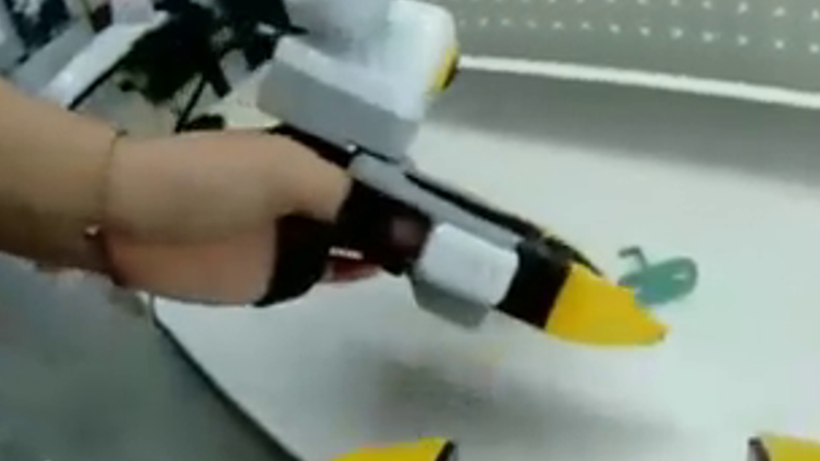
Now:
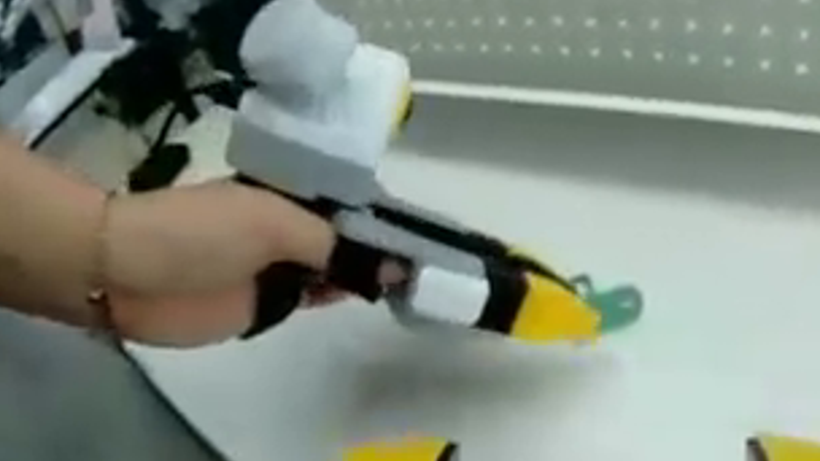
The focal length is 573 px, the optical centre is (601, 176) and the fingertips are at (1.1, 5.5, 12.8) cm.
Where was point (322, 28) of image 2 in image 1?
out of view
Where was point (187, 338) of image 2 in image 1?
[205, 291]
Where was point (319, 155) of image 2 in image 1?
[356, 101]
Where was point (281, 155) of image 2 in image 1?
[317, 99]
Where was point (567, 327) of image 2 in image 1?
[600, 305]
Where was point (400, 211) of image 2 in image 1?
[436, 186]
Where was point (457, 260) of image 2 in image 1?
[489, 231]
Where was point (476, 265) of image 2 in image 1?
[508, 239]
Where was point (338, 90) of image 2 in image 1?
[379, 35]
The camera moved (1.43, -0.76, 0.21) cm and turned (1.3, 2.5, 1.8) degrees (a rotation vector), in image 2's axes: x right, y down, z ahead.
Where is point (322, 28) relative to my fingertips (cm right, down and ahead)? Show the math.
In image 1: out of view, so can't triangulate
Estimated depth ~ 19.0 cm
Right of the camera ~ -10.4 cm
Down from the camera ~ -5.5 cm
From the fingertips = (right, down, depth) - fingertips = (-10.4, -5.5, 19.0) - (1.1, 5.5, 12.8) = (-11.5, -11.0, 6.2) cm
Between the fingers? no
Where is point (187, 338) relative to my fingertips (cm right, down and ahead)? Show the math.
In image 1: (205, 291)
Lens distortion: too large to triangulate
Estimated depth ~ 18.3 cm
Right of the camera ~ -17.0 cm
Down from the camera ~ 6.7 cm
From the fingertips = (right, down, depth) - fingertips = (-17.0, 6.7, 18.3) - (1.1, 5.5, 12.8) = (-18.1, 1.2, 5.5) cm
Between the fingers? no
